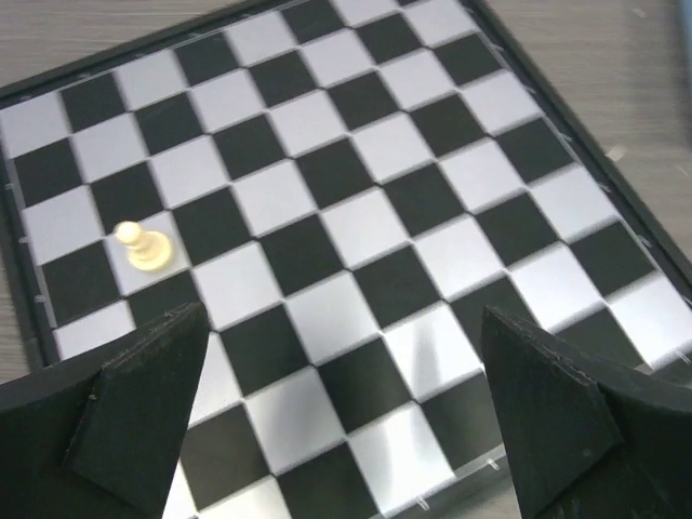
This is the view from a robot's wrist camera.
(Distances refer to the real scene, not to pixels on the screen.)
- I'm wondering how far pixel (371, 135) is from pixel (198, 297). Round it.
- 13 centimeters
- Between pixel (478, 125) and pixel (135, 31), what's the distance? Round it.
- 24 centimeters
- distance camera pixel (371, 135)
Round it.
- 26 centimeters
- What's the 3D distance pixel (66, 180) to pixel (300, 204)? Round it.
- 13 centimeters
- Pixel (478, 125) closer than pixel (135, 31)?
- yes
